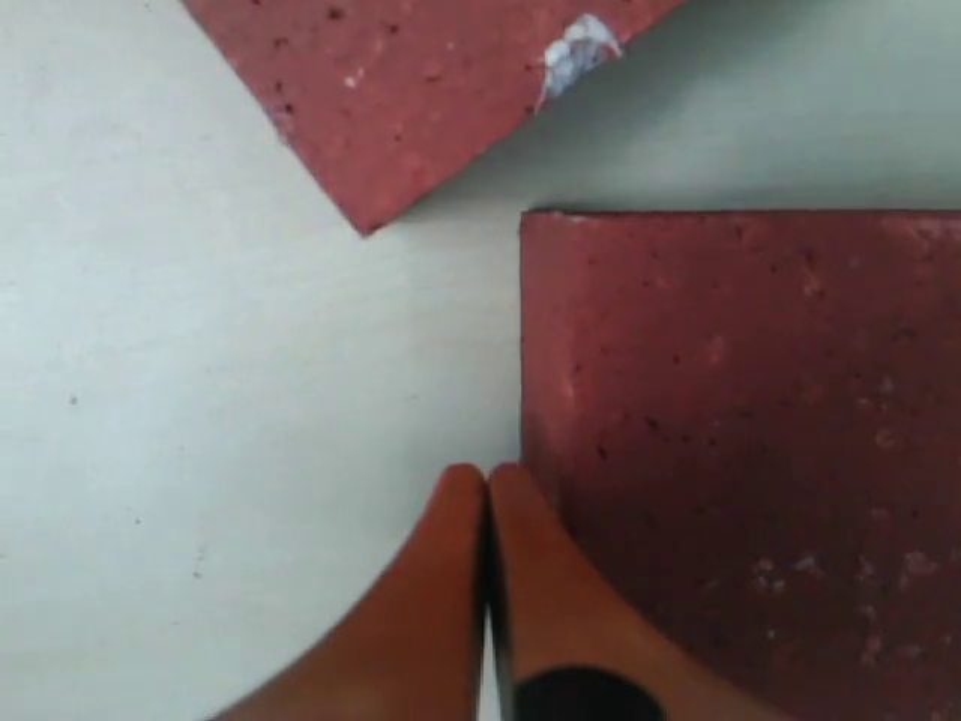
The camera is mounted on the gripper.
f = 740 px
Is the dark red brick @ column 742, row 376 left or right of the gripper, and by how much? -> Right: 3.7 cm
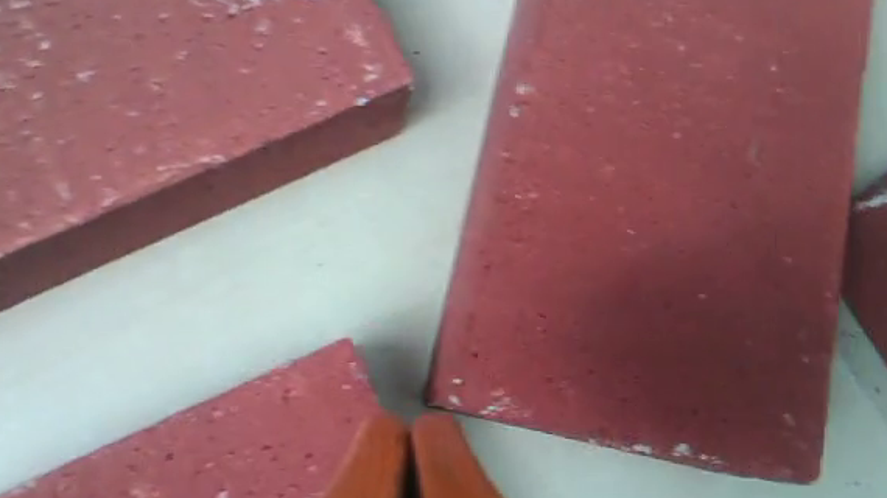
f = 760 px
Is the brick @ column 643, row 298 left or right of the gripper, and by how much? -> Right: 7.5 cm
